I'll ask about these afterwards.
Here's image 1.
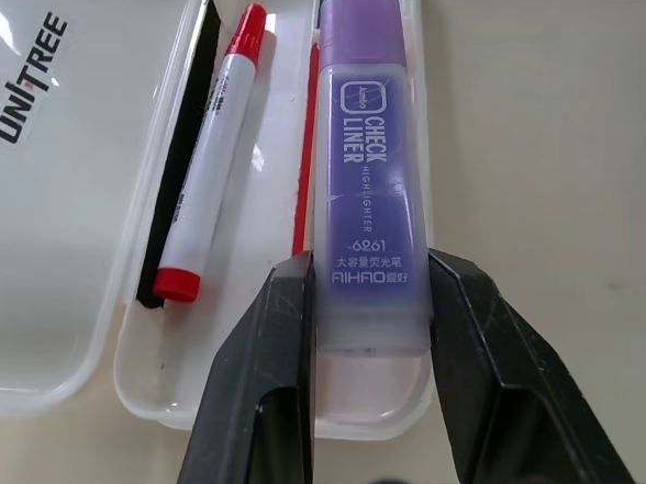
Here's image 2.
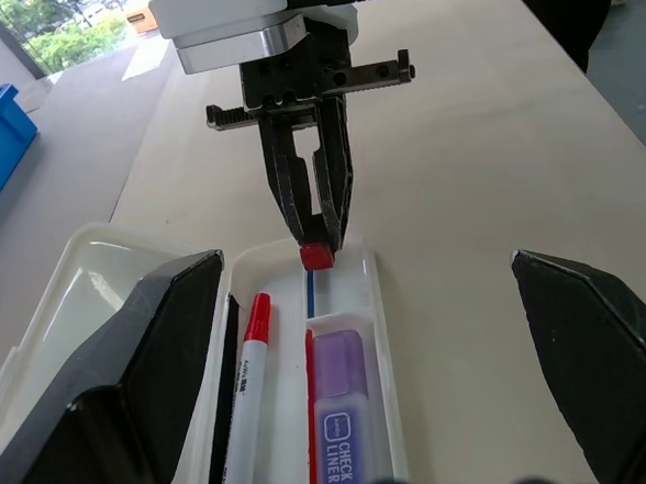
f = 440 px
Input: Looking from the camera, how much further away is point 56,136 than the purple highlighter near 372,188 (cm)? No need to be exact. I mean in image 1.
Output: Estimated 4 cm.
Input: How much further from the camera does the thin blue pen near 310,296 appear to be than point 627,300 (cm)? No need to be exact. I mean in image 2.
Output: 18 cm more distance.
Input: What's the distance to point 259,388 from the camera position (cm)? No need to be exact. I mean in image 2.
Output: Its depth is about 22 cm.
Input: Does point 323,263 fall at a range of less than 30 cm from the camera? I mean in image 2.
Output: yes
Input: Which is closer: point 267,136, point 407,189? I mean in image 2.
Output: I'd say point 267,136.
